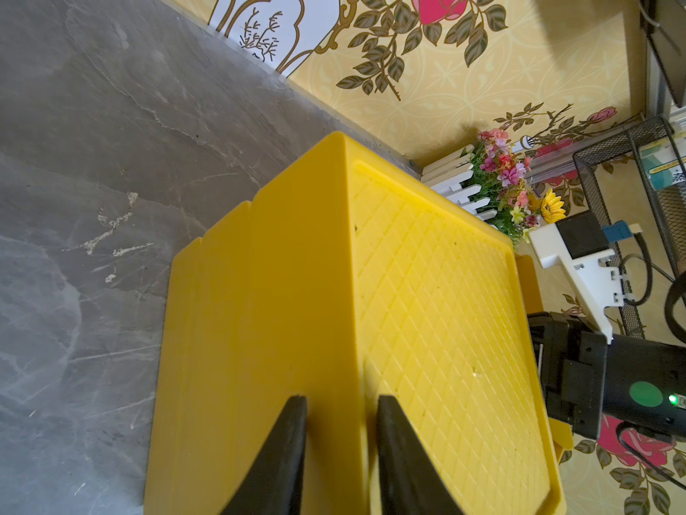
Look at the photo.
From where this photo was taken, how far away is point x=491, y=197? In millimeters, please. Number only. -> 571
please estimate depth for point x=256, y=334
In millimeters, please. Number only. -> 116
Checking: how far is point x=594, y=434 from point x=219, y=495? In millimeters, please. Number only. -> 221
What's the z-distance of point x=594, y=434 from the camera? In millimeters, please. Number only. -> 188
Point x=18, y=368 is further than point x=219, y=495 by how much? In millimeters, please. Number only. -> 60
